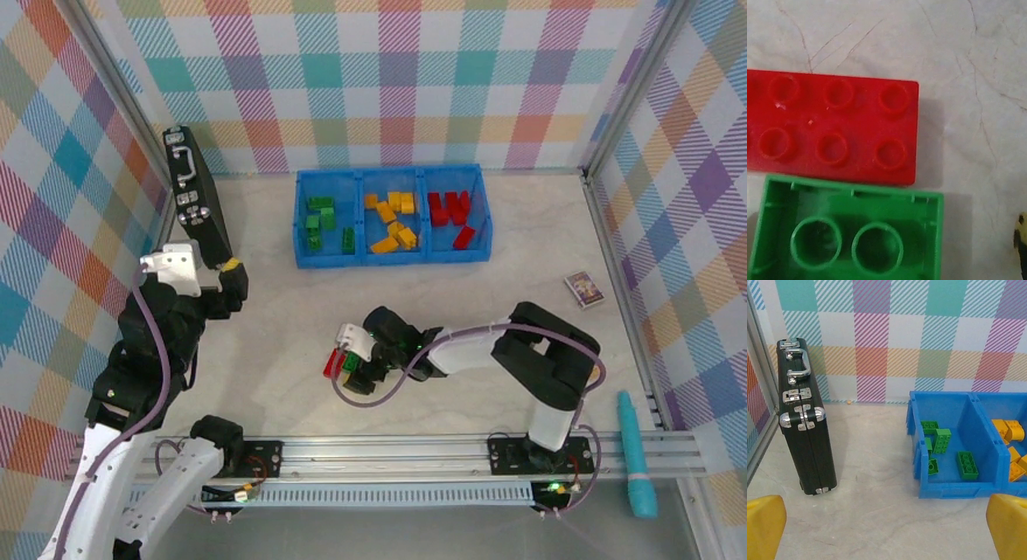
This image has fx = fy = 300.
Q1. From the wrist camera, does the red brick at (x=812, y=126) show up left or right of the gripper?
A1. Left.

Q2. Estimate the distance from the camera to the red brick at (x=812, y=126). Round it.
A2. 9 cm.

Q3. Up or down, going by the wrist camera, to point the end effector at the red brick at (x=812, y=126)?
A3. Up.

